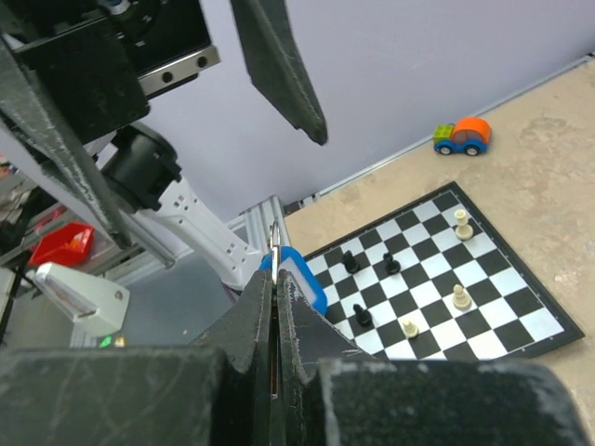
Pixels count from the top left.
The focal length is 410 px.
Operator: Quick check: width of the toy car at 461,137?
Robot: approximately 61 mm
